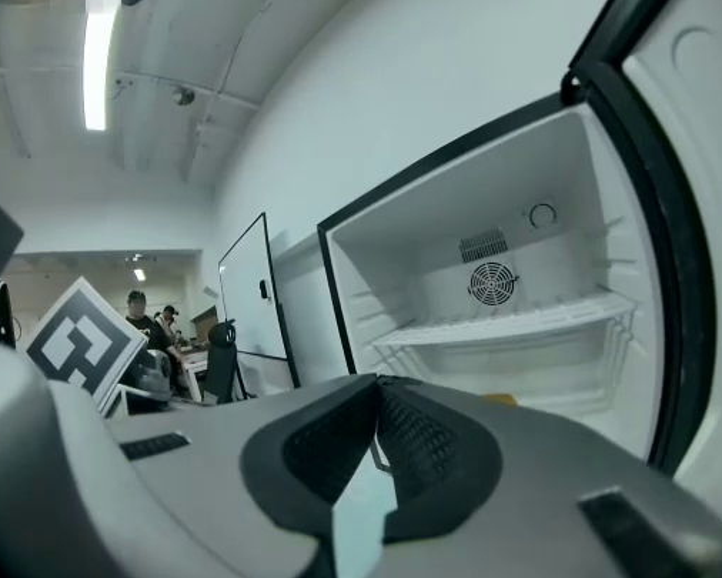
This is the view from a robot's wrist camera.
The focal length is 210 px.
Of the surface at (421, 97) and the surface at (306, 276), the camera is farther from the surface at (306, 276).
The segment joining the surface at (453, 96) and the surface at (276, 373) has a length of 211 cm.
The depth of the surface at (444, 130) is 61 cm.
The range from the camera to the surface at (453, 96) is 56 cm.
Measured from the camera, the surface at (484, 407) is 7 cm away.
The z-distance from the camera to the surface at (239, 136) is 201 cm.
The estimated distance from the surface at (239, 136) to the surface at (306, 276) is 206 cm.
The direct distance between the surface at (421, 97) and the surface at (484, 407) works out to 99 cm.
